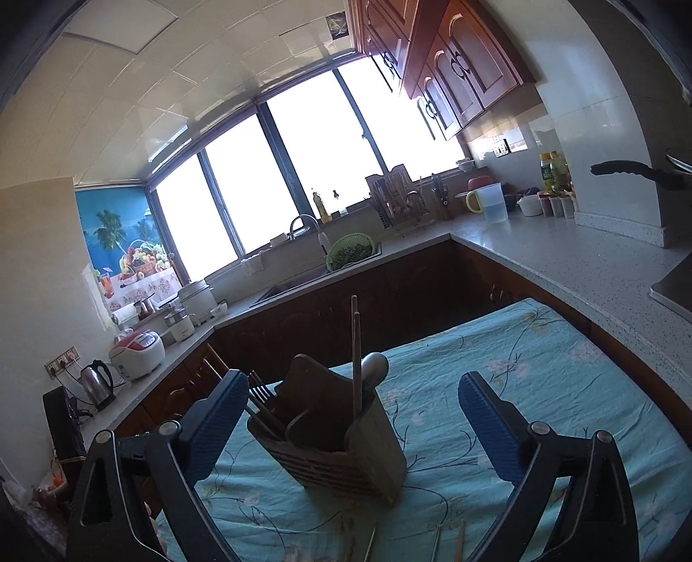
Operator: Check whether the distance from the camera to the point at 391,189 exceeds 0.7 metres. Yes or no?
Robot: Yes.
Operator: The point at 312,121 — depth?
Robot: 1.77 metres.
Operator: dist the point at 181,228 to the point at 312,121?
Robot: 1.53 metres.
